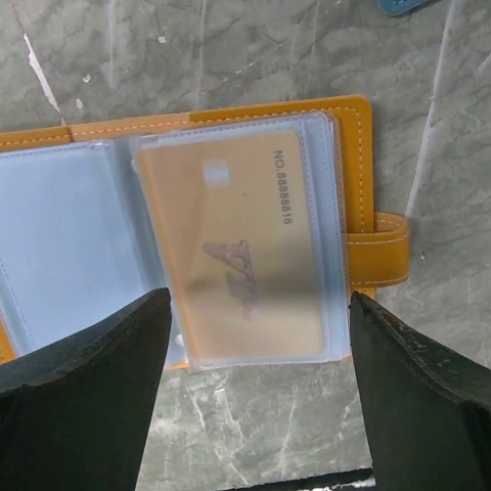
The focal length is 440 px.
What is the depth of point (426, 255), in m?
0.168
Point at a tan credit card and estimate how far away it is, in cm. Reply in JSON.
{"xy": [222, 184], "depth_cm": 14.5}
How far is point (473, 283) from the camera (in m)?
0.172
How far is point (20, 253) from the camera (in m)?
0.163
